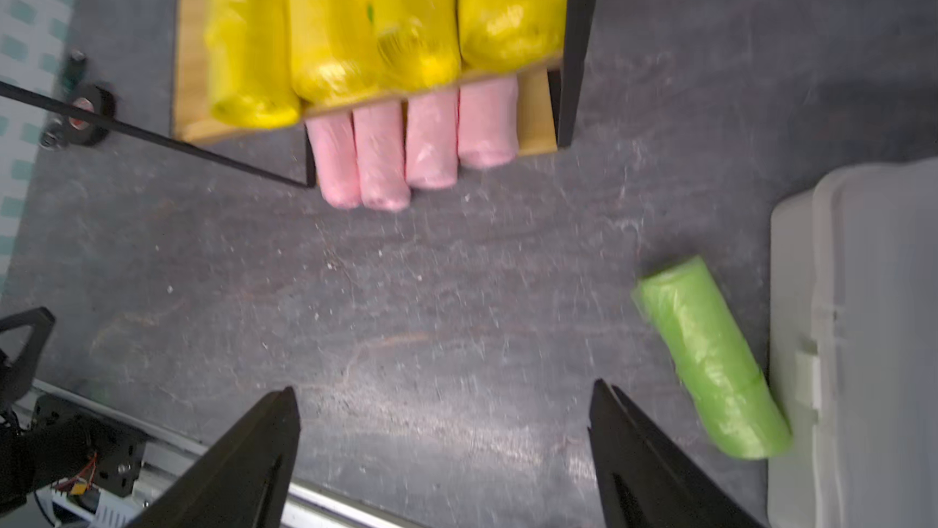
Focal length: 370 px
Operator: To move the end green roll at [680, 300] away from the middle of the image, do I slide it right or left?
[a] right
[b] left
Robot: [a]
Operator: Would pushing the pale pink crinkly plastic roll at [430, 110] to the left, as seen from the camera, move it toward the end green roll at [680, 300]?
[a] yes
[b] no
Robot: [b]
